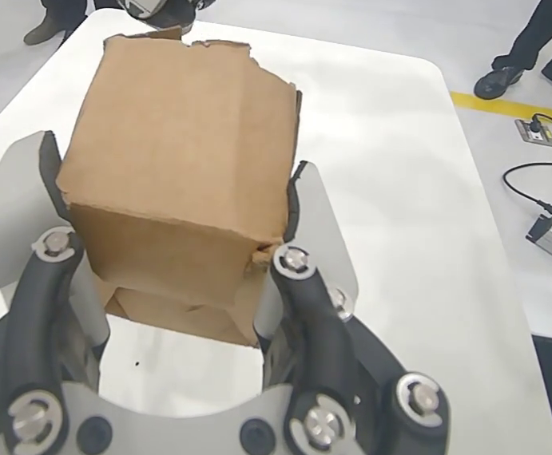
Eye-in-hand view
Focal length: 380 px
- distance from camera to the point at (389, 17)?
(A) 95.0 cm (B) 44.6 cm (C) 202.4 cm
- C
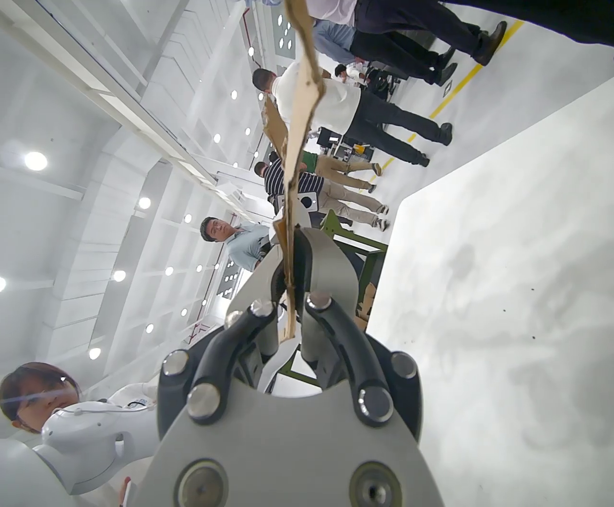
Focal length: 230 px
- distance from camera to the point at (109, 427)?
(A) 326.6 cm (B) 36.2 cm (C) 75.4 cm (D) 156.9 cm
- B
